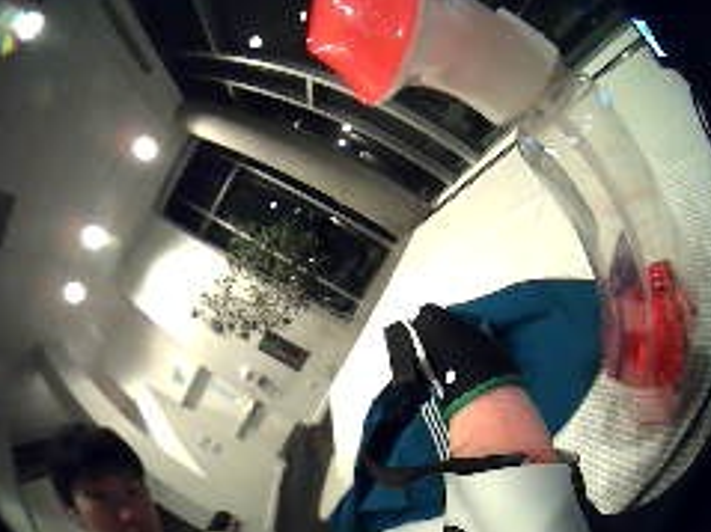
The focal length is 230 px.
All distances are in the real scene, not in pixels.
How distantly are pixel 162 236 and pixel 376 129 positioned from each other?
3.310 meters

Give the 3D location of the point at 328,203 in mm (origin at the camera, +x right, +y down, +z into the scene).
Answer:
(-371, -890, 3206)

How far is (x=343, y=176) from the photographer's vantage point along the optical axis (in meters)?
2.386

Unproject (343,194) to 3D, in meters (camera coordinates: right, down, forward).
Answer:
(-0.127, -0.796, 2.508)

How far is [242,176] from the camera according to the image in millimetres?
3130

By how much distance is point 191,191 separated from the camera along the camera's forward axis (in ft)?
9.950

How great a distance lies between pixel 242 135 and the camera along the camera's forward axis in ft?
7.279

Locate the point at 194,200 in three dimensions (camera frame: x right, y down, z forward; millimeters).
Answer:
(-2460, -1060, 3037)

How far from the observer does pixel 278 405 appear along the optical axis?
108.41 inches

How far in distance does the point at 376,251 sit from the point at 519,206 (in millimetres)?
3001

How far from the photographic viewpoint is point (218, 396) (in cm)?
275.0

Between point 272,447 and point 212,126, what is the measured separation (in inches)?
174.55

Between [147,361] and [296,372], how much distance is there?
253.6 centimetres

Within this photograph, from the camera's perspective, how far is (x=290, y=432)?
2.749m

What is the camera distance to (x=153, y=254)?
2739mm

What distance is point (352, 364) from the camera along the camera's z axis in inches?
33.73
